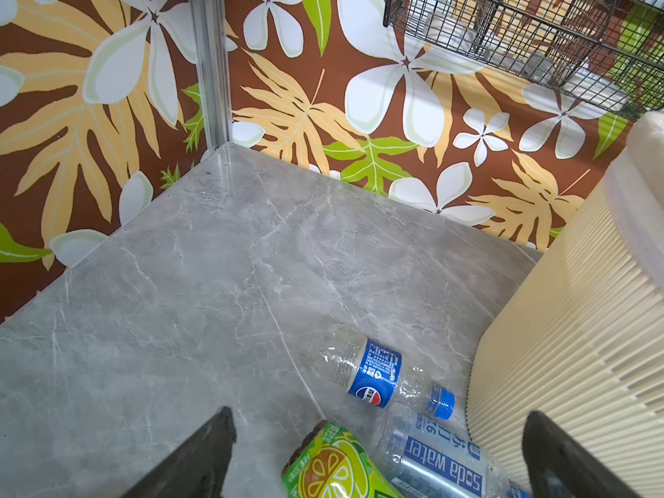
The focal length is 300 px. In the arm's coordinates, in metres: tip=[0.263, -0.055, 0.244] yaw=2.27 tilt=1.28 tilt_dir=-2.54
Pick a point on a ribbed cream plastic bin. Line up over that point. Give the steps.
Ribbed cream plastic bin: at (620, 367)
Going straight down, the gripper lands: below the image
Error right in the image: about 0.169 m
Error up in the image: about 0.056 m
Image right, in the arm's axes = (cos(yaw), sin(yaw)) = (cos(2.27), sin(2.27)) = (-0.644, 0.765)
Image up, in the arm's axes = (-sin(yaw), cos(yaw)) = (-0.765, -0.644)
Move = error right * image right + error up * image up = 0.169 * (-0.644, 0.765) + 0.056 * (-0.765, -0.644) = (-0.152, 0.093) m
Goal = tip + move = (0.263, -0.055) + (-0.152, 0.093) = (0.111, 0.038) m
Distance to move = sqrt((-0.152)^2 + 0.093^2) = 0.178 m
Lined up before the move (within 0.02 m)? 0.178 >= 0.02, so no
